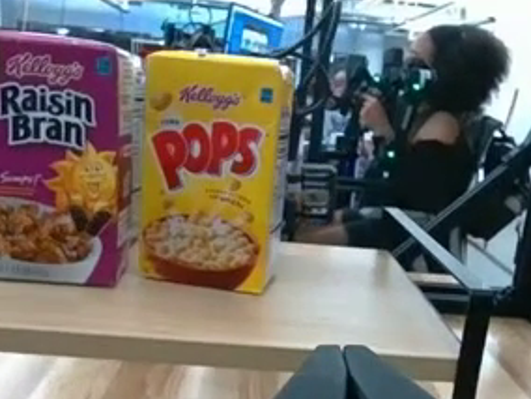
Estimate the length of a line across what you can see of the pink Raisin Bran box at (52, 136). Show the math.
Real span ≈ 12.2 cm
Edges: (52, 36), (52, 281)
Span in pixels = 281 - 36 = 245 px
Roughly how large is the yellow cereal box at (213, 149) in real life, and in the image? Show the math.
Real span ≈ 12.2 cm
Edges: (202, 284), (221, 55)
Span in pixels = √((221 - 202)² + (284 - 55)²) = 230 px
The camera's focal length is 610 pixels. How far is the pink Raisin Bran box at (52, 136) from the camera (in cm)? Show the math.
Depth = focal length × real span / span in pixels = 610 × 12.2 / 245 = 30.4 cm
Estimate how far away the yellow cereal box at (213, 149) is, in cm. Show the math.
Depth = focal length × real span / span in pixels = 610 × 12.2 / 230 = 32.4 cm
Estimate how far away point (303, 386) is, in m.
0.085
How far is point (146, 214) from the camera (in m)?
0.336
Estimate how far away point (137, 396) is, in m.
0.512
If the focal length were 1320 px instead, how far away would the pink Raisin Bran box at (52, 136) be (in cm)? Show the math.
Depth = focal length × real span / span in pixels = 1320 × 12.2 / 245 = 65.7 cm
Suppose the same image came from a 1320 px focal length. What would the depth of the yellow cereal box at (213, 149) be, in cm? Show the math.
Depth = focal length × real span / span in pixels = 1320 × 12.2 / 230 = 70.0 cm
